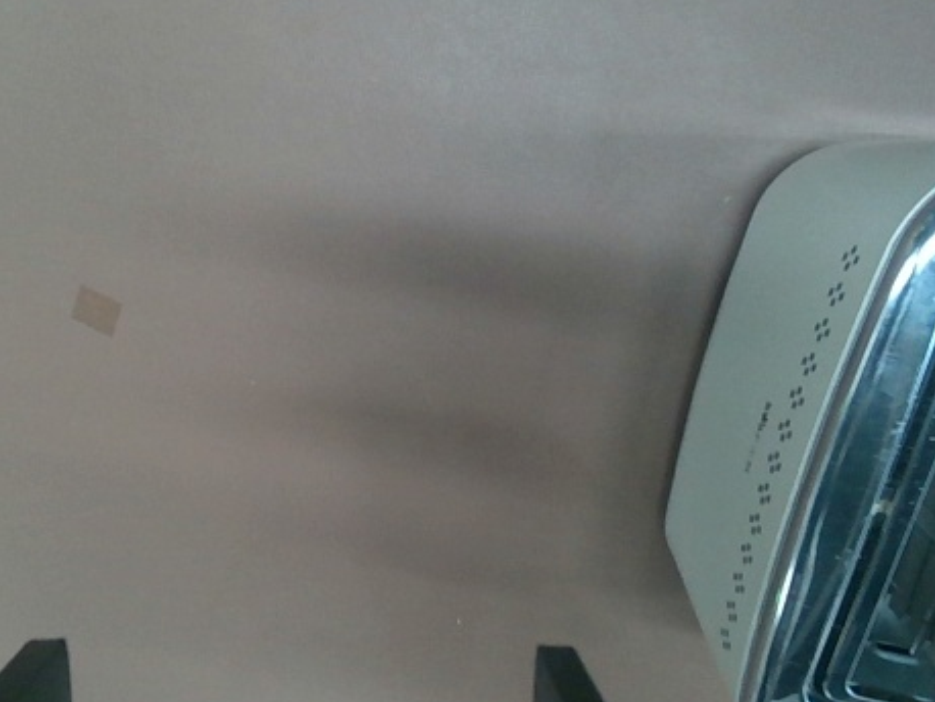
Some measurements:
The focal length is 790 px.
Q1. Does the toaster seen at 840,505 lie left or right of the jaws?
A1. Right.

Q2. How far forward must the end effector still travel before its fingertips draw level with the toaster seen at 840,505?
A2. 101 mm.

